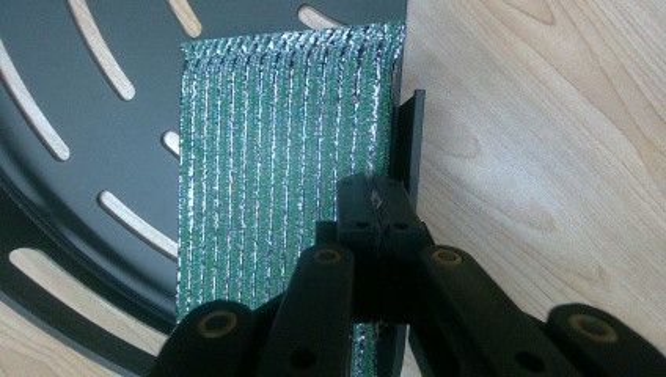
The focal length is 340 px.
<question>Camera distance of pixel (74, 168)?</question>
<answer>151 millimeters.</answer>
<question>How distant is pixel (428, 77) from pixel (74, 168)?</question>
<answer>Straight line: 162 millimeters.</answer>
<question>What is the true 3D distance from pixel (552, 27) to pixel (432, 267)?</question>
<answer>About 139 millimeters, straight-line.</answer>
